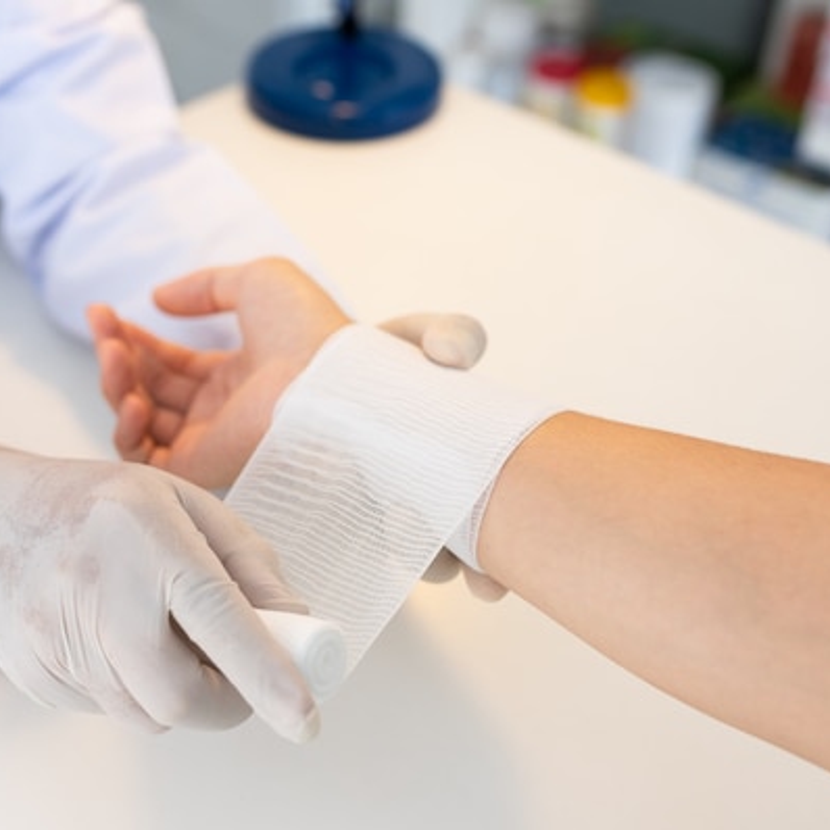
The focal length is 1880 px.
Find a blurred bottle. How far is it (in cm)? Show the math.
Pixel: (670, 109)
Edges: (668, 174), (670, 53)
Span in the image = √((670 - 668)² + (174 - 53)²) = 121 px
Physical span ≈ 9.2 cm
Distance = focal length · physical span / span in the image = 1880 · 9.2 / 121 = 142.9 cm
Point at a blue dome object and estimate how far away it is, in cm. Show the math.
Pixel: (343, 84)
Edges: (249, 82), (438, 84)
Span in the image = √((438 - 249)² + (84 - 82)²) = 189 px
Physical span ≈ 11.5 cm
Distance = focal length · physical span / span in the image = 1880 · 11.5 / 189 = 114.4 cm
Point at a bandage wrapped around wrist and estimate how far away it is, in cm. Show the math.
Pixel: (378, 476)
Edges: (299, 593), (449, 372)
Span in the image = √((449 - 299)² + (593 - 372)²) = 267 px
Physical span ≈ 11.1 cm
Distance = focal length · physical span / span in the image = 1880 · 11.1 / 267 = 78.2 cm
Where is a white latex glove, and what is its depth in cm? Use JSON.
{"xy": [111, 591], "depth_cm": 69.8}
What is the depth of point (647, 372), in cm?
92.9
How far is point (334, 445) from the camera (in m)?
0.793
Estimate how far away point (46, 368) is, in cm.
93.8
